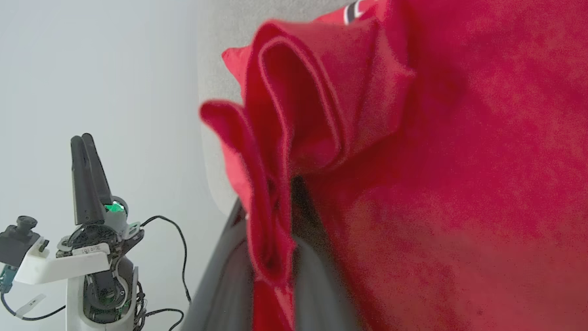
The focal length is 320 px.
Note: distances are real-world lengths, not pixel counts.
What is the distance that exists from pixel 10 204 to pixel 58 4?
47.9 cm

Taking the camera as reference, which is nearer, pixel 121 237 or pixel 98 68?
pixel 121 237

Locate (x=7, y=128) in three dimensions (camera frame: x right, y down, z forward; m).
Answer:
(-0.639, -0.083, 0.657)

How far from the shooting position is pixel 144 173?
30.76 inches

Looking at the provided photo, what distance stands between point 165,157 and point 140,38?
1.013ft

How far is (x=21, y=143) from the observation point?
67.0cm

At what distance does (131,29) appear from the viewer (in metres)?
0.772

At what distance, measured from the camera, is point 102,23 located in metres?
0.748

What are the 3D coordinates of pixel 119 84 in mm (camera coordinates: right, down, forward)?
(-433, -202, 764)

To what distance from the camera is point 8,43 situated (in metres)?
0.657

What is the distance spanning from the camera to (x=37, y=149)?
2.237ft

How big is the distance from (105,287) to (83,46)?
2.184ft

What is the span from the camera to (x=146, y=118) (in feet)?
2.568

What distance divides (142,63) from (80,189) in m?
0.573

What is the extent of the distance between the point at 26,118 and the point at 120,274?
592mm

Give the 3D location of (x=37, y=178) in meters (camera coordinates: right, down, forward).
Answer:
(-0.584, 0.030, 0.685)

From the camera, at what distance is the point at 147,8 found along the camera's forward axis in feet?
2.578

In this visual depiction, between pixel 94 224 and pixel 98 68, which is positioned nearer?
pixel 94 224

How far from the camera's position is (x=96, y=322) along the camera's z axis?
1.089ft

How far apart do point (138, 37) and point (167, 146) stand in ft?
0.938
